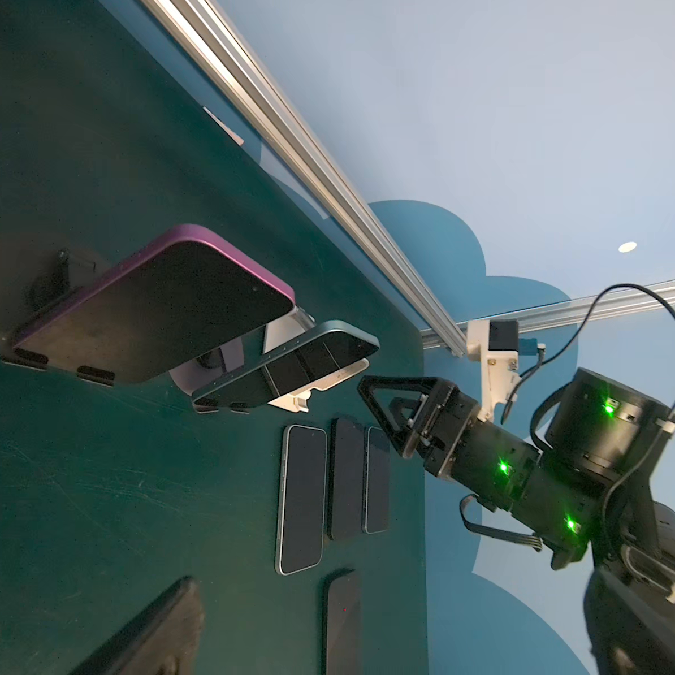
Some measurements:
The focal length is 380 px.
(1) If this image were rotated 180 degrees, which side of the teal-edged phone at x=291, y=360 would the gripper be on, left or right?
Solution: left
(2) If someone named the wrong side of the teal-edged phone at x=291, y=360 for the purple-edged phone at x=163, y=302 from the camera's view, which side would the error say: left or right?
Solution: right
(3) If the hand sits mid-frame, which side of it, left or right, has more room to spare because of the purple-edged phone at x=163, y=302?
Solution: right
